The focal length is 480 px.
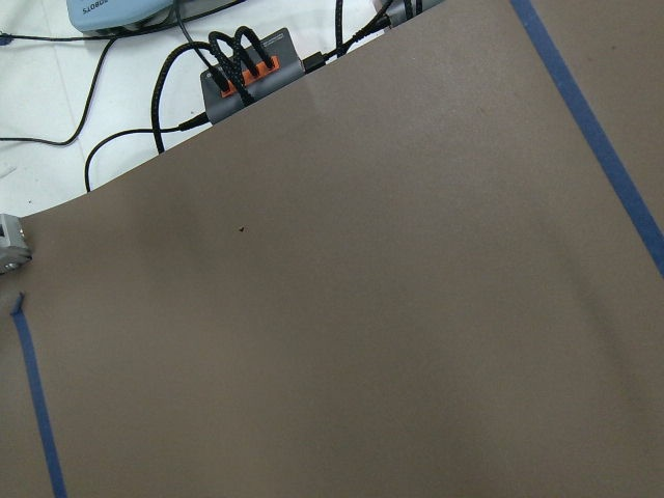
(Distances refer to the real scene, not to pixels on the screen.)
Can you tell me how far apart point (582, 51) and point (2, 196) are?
1.833 feet

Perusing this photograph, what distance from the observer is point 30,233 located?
0.36 metres

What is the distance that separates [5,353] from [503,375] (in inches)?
13.78

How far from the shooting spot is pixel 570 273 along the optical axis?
263mm

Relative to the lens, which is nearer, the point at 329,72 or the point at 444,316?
the point at 444,316

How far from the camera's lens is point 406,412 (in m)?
0.28

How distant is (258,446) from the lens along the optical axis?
0.29 m

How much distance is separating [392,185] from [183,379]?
18.5 centimetres

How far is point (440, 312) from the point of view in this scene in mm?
279

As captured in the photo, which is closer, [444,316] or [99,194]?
[444,316]

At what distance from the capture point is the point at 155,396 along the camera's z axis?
31.8 centimetres

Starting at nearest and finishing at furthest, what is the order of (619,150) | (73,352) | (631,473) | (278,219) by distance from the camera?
(631,473) < (619,150) < (278,219) < (73,352)

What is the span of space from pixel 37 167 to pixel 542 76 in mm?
493

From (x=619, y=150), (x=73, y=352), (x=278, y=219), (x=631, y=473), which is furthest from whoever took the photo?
(x=73, y=352)

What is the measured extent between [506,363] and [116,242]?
0.27 metres

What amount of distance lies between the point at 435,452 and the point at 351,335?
8.0 centimetres

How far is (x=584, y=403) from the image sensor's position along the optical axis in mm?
251

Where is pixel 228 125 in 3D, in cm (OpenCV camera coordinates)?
(-7.3, -8.6, 33.7)

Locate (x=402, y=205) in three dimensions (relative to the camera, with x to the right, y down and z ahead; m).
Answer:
(0.042, -0.026, 0.295)

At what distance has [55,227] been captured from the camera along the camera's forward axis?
35.6 cm

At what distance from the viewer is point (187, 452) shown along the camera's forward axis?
30.6 centimetres

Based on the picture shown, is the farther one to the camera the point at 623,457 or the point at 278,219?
the point at 278,219

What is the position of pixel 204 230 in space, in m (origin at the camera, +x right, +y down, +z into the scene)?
(-0.088, -0.011, 0.328)
